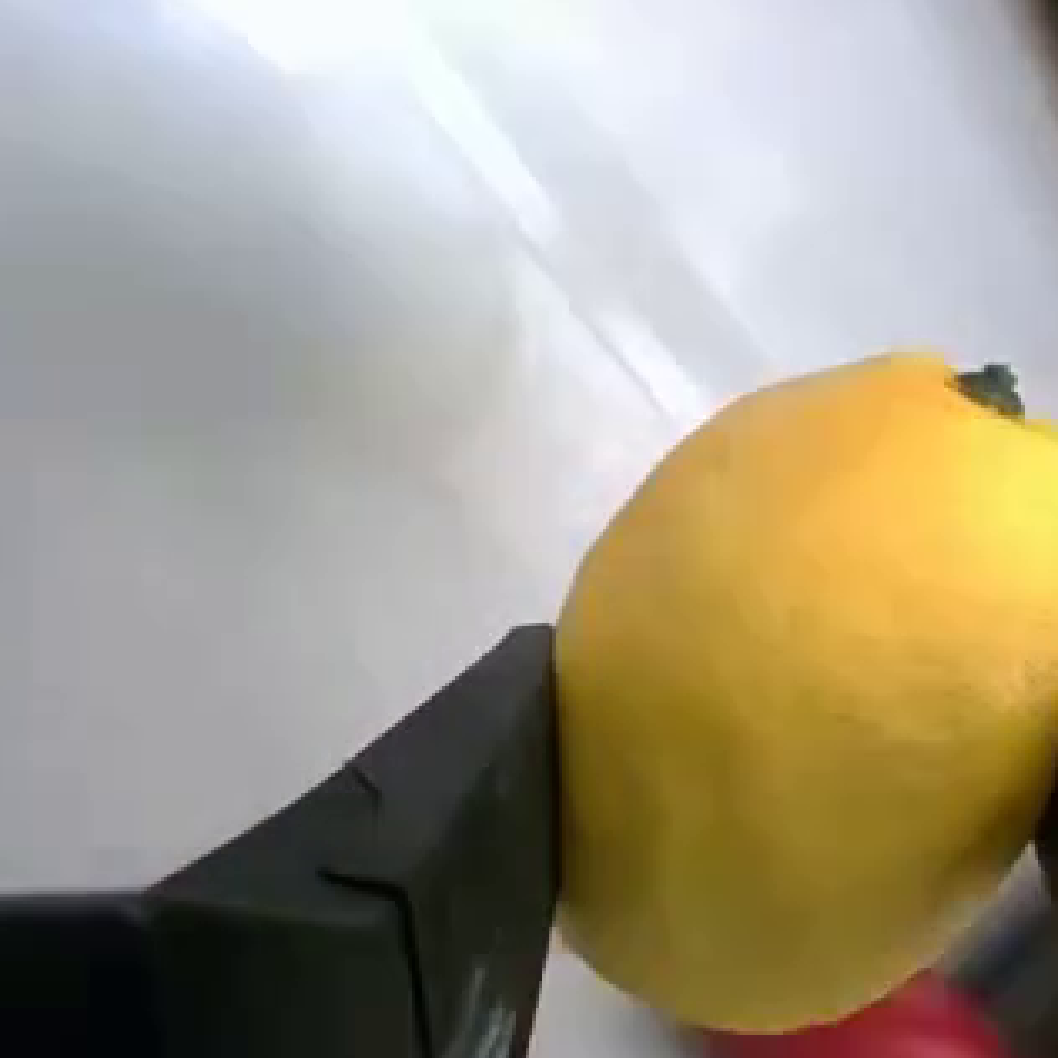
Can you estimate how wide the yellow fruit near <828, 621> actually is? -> 42 millimeters
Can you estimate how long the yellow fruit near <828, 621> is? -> 60 millimeters
